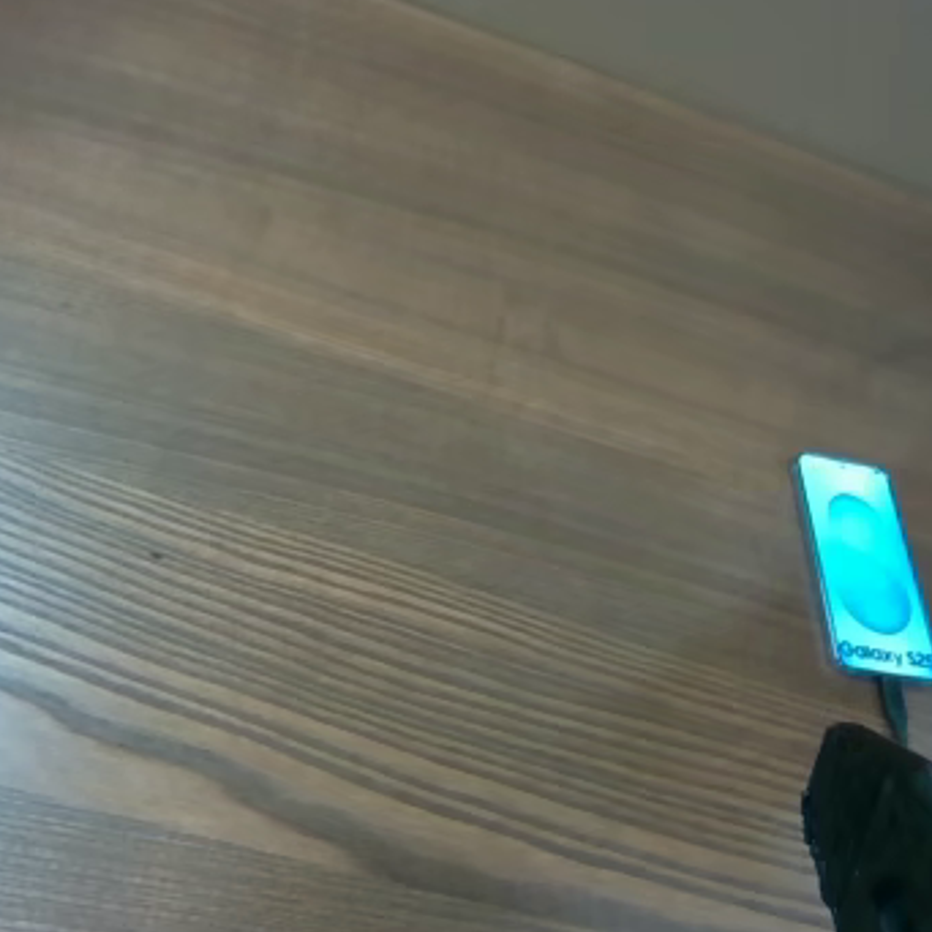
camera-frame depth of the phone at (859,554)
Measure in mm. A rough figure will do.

Approximately 544 mm

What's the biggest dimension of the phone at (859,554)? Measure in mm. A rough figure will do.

Approximately 145 mm

